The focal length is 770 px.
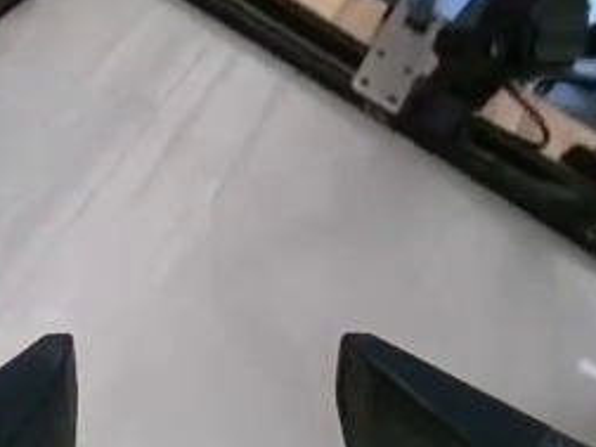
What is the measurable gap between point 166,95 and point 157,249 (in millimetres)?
171

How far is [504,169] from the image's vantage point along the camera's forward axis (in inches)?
30.69

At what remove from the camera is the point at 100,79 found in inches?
25.34

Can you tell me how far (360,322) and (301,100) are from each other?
24.5cm

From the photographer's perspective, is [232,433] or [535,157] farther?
[535,157]

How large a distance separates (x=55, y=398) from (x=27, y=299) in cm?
42.9

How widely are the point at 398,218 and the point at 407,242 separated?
2.7cm

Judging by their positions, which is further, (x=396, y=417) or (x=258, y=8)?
(x=258, y=8)

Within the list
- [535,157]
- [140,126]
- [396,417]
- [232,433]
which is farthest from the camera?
[535,157]

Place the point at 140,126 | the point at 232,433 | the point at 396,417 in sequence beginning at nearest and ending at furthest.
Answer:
the point at 396,417 < the point at 232,433 < the point at 140,126

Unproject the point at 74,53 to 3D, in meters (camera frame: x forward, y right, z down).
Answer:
(0.650, -0.195, -0.150)

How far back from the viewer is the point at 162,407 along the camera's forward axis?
484mm

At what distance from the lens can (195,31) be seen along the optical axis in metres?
0.745

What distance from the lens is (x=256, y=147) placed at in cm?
68.2

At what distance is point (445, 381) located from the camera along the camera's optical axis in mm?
94

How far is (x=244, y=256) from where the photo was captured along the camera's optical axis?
59.9 cm

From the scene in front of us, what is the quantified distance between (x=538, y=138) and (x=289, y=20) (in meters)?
0.276

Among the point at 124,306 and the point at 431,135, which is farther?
the point at 431,135

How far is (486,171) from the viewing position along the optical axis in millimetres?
774

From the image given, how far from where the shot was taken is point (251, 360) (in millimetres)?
541

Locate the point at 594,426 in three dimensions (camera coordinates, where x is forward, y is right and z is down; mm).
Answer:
(657, 227, 161)

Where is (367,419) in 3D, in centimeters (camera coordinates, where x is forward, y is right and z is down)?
(9.7, 0.8, 2.4)

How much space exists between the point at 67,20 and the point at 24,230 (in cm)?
24.6
